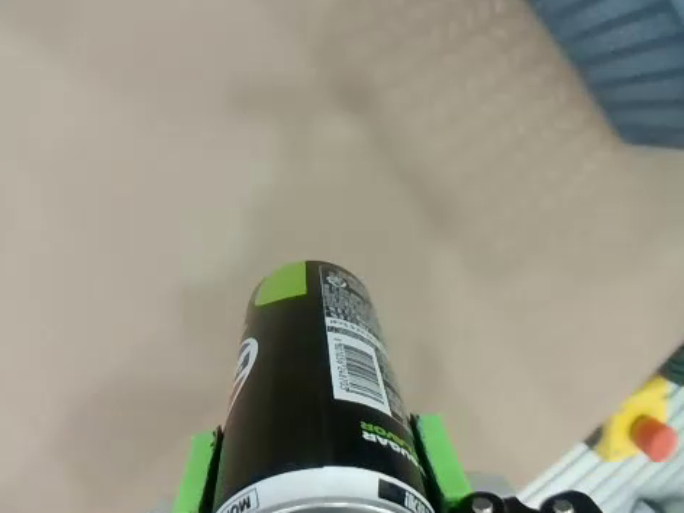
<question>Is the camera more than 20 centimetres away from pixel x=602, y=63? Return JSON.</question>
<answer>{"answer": true}</answer>
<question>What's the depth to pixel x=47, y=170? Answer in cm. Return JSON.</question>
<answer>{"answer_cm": 27.5}</answer>
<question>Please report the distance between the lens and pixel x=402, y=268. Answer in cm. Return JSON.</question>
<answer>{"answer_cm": 31.3}</answer>
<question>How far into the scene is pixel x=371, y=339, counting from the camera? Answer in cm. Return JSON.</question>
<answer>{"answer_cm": 16.0}</answer>
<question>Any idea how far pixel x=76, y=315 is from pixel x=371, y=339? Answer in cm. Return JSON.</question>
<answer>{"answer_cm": 21.3}</answer>
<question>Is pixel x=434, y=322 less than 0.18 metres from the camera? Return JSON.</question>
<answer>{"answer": false}</answer>
